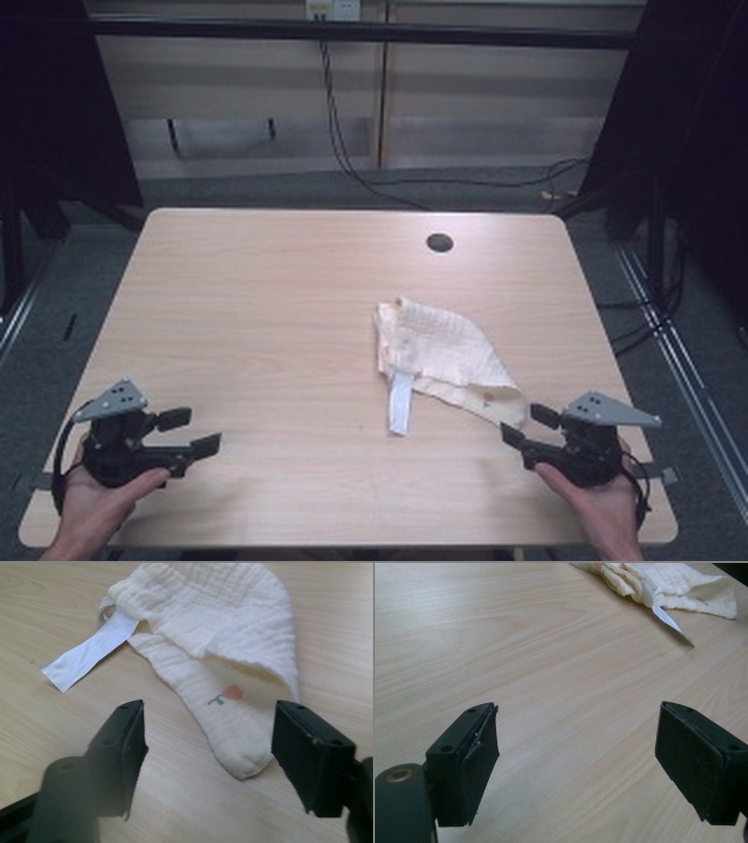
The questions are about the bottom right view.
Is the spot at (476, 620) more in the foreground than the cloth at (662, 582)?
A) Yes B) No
A
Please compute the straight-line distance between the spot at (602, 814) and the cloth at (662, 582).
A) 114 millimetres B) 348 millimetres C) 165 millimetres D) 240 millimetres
B
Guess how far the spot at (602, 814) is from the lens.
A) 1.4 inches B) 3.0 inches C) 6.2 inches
C
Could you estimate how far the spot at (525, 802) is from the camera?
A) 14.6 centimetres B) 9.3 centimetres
A
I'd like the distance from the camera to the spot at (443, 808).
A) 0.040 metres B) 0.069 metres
B
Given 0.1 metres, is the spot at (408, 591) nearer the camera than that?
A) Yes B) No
B
